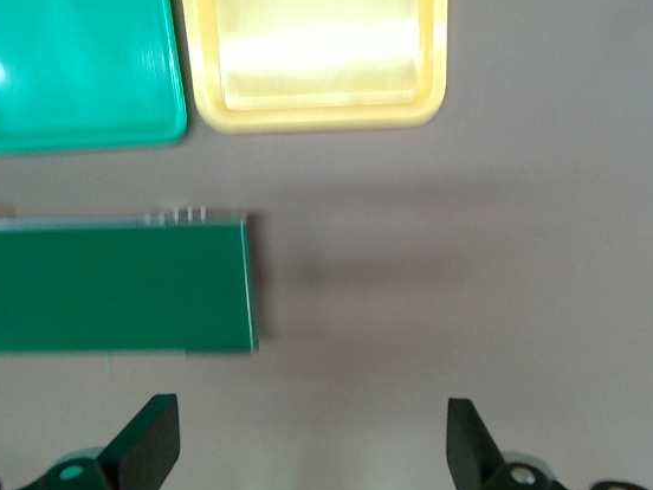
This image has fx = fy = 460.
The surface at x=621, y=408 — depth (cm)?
59.3 centimeters or so.
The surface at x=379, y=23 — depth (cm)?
48.0 centimeters or so.
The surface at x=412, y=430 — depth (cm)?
61.9 centimeters or so.
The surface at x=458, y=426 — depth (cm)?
12.9 centimeters or so.
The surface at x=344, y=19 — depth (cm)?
48.2 centimeters or so.
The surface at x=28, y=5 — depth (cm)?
49.7 centimeters or so.
